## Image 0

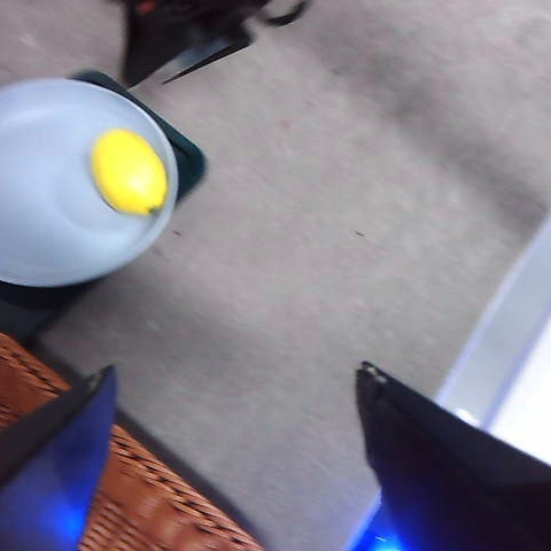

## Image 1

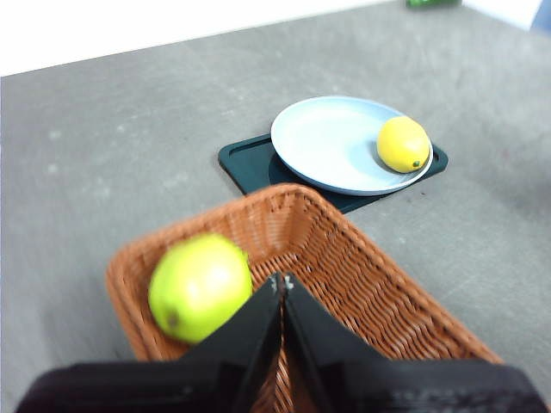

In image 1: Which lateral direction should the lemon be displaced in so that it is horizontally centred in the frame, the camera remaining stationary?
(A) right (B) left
B
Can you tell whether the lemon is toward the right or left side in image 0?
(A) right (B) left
B
